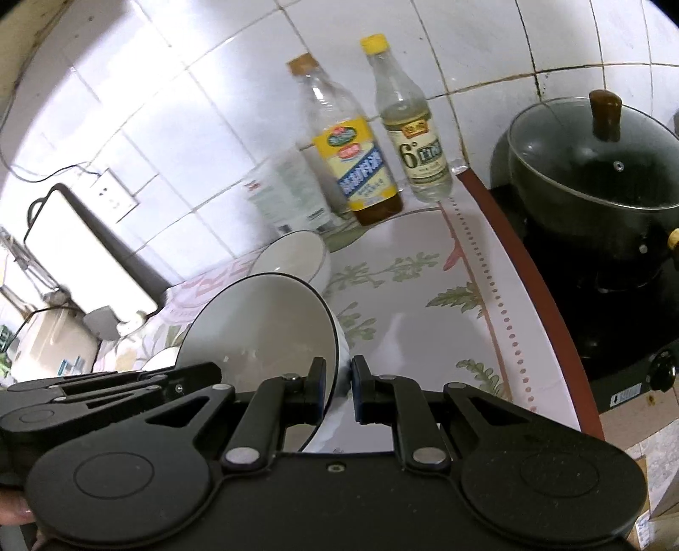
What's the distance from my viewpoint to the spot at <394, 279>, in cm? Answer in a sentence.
The distance between the lens and the spot at <394, 279> is 38.7 cm.

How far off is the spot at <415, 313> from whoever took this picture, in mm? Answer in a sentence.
The camera sees the spot at <415, 313> at a depth of 343 mm.

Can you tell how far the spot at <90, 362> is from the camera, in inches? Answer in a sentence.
From the lens, the spot at <90, 362> is about 25.7 in away.

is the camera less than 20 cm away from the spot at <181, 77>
No

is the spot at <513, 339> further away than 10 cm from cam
Yes

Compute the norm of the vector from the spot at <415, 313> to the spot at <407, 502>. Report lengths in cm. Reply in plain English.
Straight-line distance, the spot at <415, 313> to the spot at <407, 502>: 30.8 cm.

